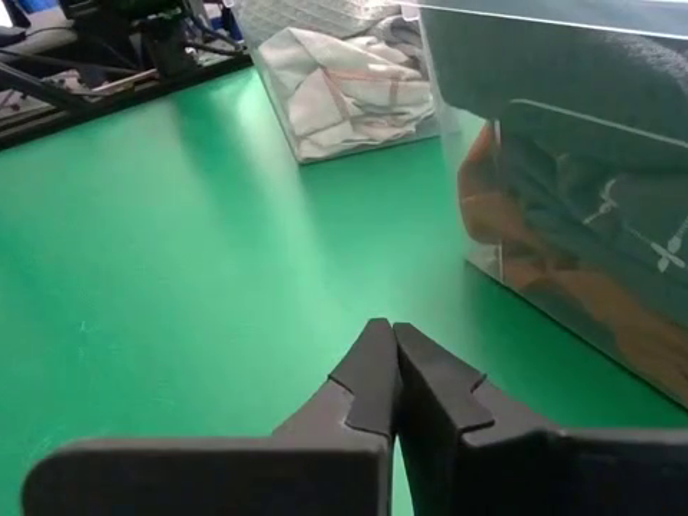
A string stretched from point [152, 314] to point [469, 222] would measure 209 mm.
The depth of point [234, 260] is 330 mm.
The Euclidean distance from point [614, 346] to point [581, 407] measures 30 mm.
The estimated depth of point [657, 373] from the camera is 185 mm.
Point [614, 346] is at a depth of 199 mm.
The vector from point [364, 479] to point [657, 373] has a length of 198 mm.
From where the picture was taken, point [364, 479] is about 35 mm away.
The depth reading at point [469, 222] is 248 mm.
